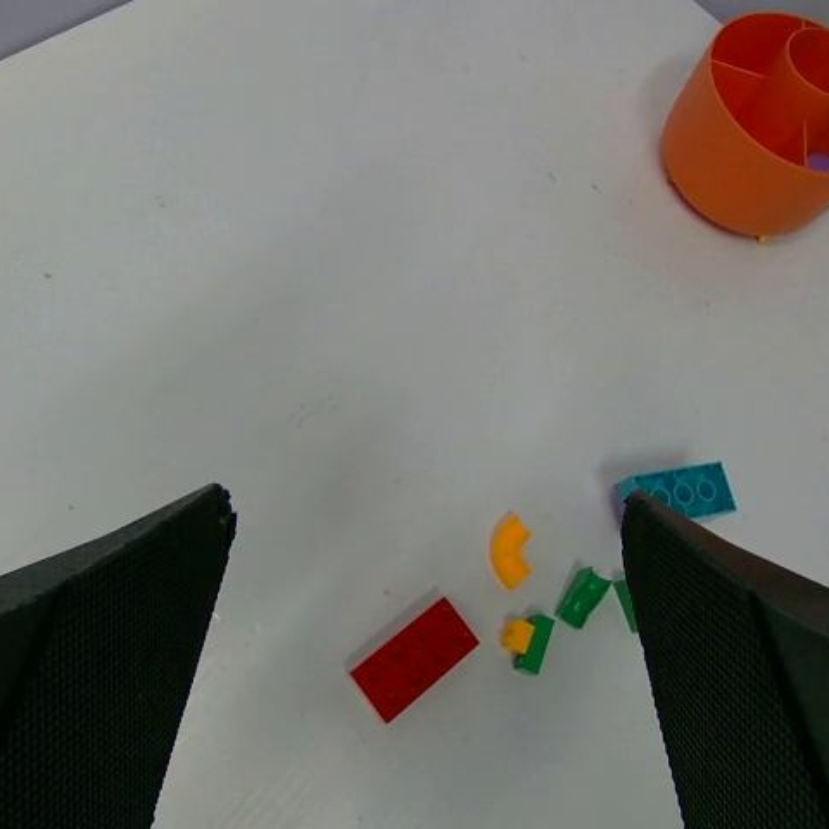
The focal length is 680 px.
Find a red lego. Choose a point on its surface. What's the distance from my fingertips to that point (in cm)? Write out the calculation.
Where the fingertips would meet: at (423, 499), depth ~ 14.9 cm
Red lego: at (415, 660), depth ~ 35.0 cm
Forward = object depth - fingertip depth = 35.0 - 14.9 = 20.1 cm
Right of the fingertips ~ -1.2 cm
Down from the fingertips ~ 10.8 cm
Total distance = sqrt(forward**2 + right**2 + down**2) = sqrt(20.1**2 + (-1.2)**2 + 10.8**2) = 22.8 cm
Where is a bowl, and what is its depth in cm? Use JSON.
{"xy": [764, 164], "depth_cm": 45.7}
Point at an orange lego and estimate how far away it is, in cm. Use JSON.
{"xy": [512, 548], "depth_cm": 39.7}
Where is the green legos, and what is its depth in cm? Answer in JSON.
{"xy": [582, 596], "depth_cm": 39.2}
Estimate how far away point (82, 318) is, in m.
0.388
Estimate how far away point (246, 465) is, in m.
0.382
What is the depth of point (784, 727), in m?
0.075
